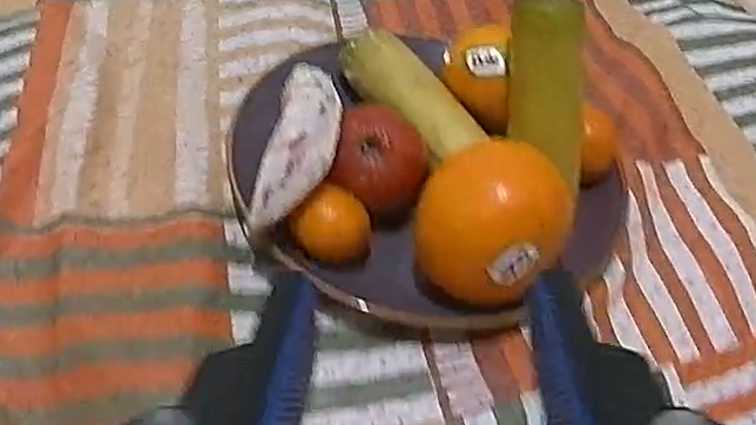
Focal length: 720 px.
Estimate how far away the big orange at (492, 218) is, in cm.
27.8
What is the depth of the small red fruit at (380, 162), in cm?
31.5
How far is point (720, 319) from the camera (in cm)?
31.5
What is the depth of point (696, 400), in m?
0.283
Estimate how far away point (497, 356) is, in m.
0.282
